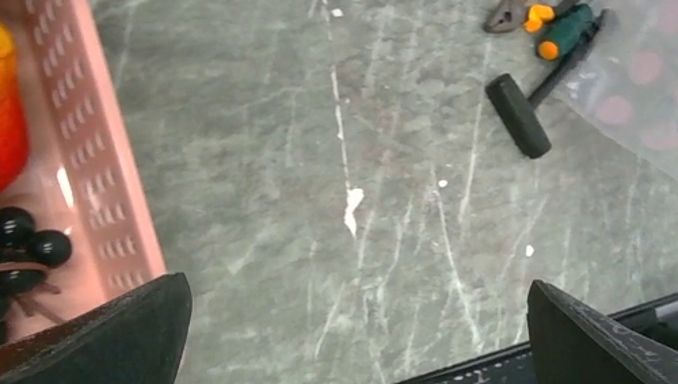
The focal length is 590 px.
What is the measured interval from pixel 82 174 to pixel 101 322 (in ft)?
0.629

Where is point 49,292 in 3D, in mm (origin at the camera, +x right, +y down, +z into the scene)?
(-138, 48, 287)

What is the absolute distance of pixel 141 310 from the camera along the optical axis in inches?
4.83

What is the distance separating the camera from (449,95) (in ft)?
1.479

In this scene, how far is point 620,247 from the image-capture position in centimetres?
54.7

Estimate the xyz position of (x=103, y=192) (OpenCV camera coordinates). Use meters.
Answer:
(-0.101, 0.000, 0.262)

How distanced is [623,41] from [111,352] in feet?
2.030

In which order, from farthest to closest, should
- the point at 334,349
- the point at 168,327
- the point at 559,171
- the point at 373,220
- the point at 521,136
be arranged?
the point at 559,171 → the point at 521,136 → the point at 373,220 → the point at 334,349 → the point at 168,327

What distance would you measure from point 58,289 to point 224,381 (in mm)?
103

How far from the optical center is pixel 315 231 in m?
0.373

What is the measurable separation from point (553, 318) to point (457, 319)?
1.031 feet

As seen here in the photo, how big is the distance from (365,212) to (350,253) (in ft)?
0.100

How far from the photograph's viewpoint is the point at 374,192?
0.402m

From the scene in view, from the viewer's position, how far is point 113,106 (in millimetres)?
238

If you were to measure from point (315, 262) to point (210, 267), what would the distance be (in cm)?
6.7

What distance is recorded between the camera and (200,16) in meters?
0.353

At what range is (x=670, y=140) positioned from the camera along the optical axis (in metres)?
0.623

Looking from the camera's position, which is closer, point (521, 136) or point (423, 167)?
point (423, 167)

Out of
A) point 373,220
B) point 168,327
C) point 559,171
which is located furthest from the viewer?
point 559,171

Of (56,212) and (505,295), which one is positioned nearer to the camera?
(56,212)

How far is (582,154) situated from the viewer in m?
0.532

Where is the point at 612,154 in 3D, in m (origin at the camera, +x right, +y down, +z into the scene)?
(0.269, -0.037, 0.557)
